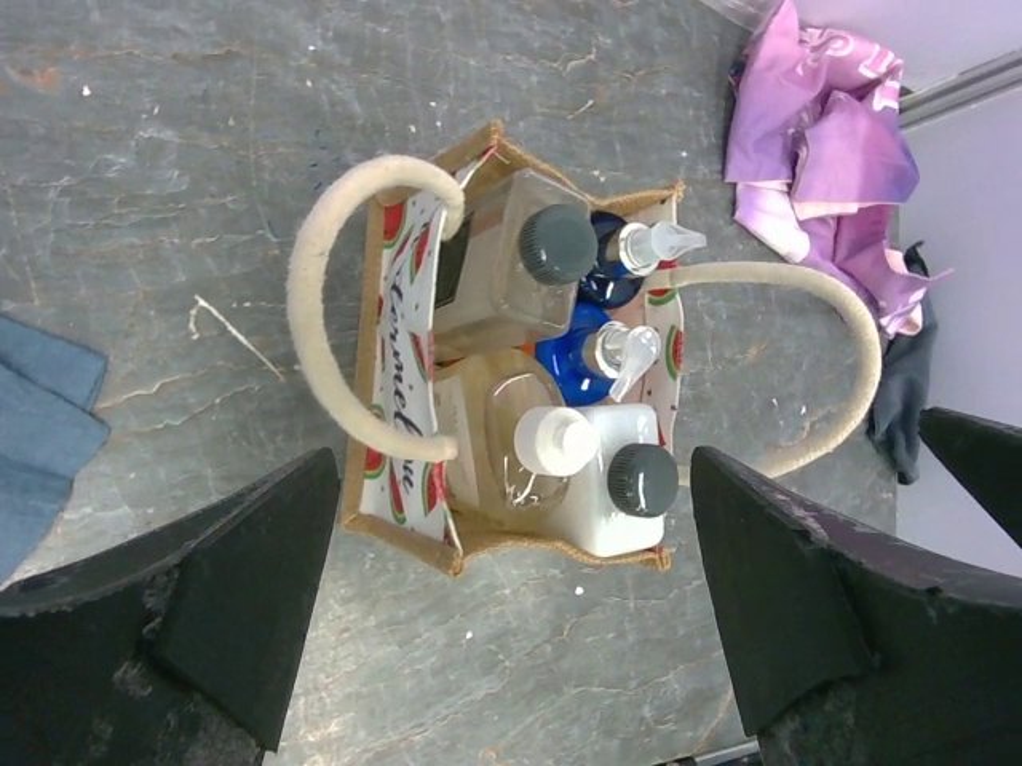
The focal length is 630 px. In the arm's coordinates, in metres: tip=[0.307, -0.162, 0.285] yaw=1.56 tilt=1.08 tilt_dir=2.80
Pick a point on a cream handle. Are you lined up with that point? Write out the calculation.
Cream handle: at (368, 179)
Spot straight below the gripper: (382, 457)
Gap right in the picture ≈ -0.018 m
Gap up in the picture ≈ 0.090 m
Picture right, in the arm's axes = (cos(yaw), sin(yaw)) = (cos(1.56), sin(1.56)) = (0.011, 1.000)
Picture up, in the arm's axes = (-sin(yaw), cos(yaw)) = (-1.000, 0.011)
Move = gap right × picture right + gap up × picture up = -0.018 × (0.011, 1.000) + 0.090 × (-1.000, 0.011) = (-0.090, -0.017) m
Goal = tip + move = (0.307, -0.162) + (-0.090, -0.017) = (0.217, -0.179) m
Distance to move = √((-0.090)² + (-0.017)²) = 0.092 m
Lined up (within 0.02 m)? 0.092 ≥ 0.02, so no
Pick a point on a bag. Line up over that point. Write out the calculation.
Bag: at (392, 501)
Spot straight below the gripper: (382, 457)
Gap right in the picture ≈ 0.053 m
Gap up in the picture ≈ -0.027 m
Picture right, in the arm's axes = (cos(yaw), sin(yaw)) = (cos(1.56), sin(1.56)) = (0.011, 1.000)
Picture up, in the arm's axes = (-sin(yaw), cos(yaw)) = (-1.000, 0.011)
Move = gap right × picture right + gap up × picture up = 0.053 × (0.011, 1.000) + (-0.027) × (-1.000, 0.011) = (0.028, 0.053) m
Goal = tip + move = (0.307, -0.162) + (0.028, 0.053) = (0.335, -0.109) m
Distance to move = √(0.028² + 0.053²) = 0.060 m
Lined up before moving (within 0.02 m)? 0.060 ≥ 0.02, so no
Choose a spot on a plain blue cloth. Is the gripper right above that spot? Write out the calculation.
Plain blue cloth: at (51, 375)
Spot straight below the gripper: (382, 457)
Gap right in the picture ≈ -0.118 m
Gap up in the picture ≈ 0.042 m
Picture right, in the arm's axes = (cos(yaw), sin(yaw)) = (cos(1.56), sin(1.56)) = (0.011, 1.000)
Picture up, in the arm's axes = (-sin(yaw), cos(yaw)) = (-1.000, 0.011)
Move = gap right × picture right + gap up × picture up = -0.118 × (0.011, 1.000) + 0.042 × (-1.000, 0.011) = (-0.043, -0.118) m
Goal = tip + move = (0.307, -0.162) + (-0.043, -0.118) = (0.264, -0.280) m
Distance to move = √((-0.043)² + (-0.118)²) = 0.126 m
Lined up (within 0.02 m)? 0.126 ≥ 0.02, so no
